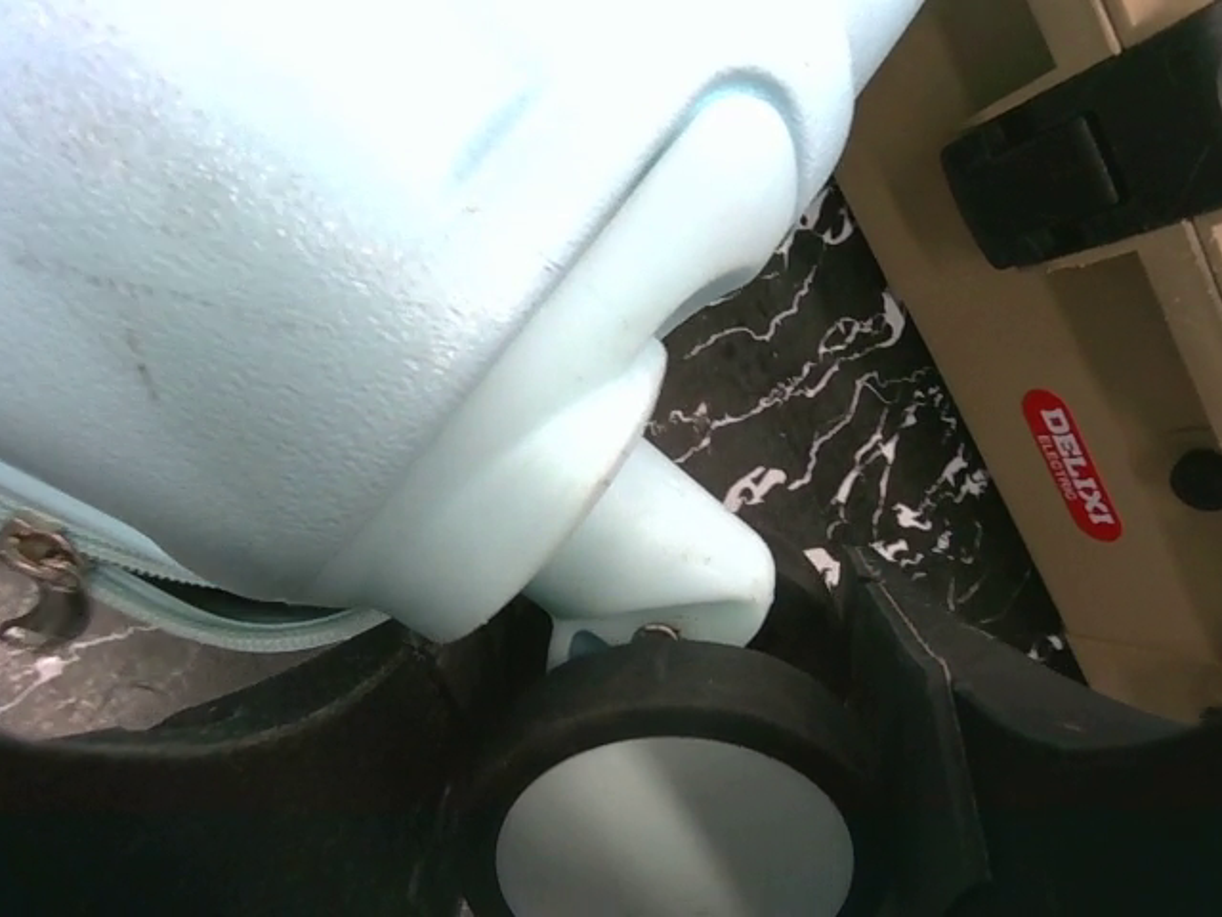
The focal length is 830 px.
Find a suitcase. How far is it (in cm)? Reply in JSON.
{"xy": [1188, 195], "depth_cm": 23.0}
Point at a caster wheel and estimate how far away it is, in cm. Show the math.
Location: (673, 797)
Opposite edges: (476, 777), (873, 777)
Span in pixels = 873 − 476 = 397 px
Real span ≈ 4.7 cm
Distance from the camera = focal length × real span / span in pixels = 830 × 4.7 / 397 = 9.8 cm
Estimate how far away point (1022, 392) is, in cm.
36.3
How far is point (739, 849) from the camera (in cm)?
10.0
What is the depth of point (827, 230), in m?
0.387
